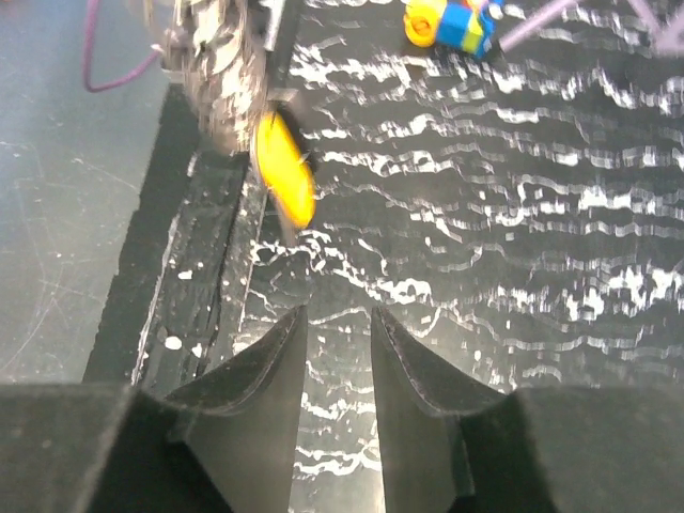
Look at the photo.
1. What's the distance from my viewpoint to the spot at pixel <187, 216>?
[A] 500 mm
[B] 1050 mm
A
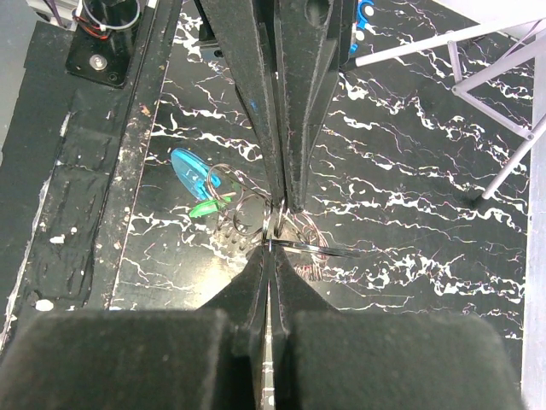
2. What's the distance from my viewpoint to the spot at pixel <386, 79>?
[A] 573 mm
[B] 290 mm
A
